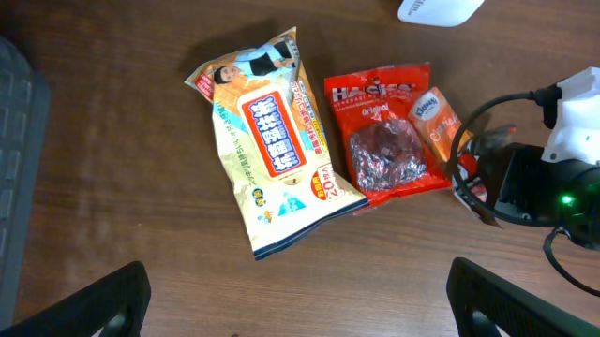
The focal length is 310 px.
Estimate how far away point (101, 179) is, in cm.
33.6
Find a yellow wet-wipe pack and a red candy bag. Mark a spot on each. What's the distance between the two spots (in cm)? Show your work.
Yellow wet-wipe pack: pixel (292, 193), depth: about 32.9 cm
Red candy bag: pixel (373, 95), depth: about 33.5 cm
Offset across the image: about 13.9 cm
Depth offset = 33.5 - 32.9 = 0.6 cm
Distance = sqrt(offset across the image^2 + depth offset^2) = sqrt(13.9^2 + 0.6^2) = 13.9 cm
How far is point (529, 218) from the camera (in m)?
0.265
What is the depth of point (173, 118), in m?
0.349
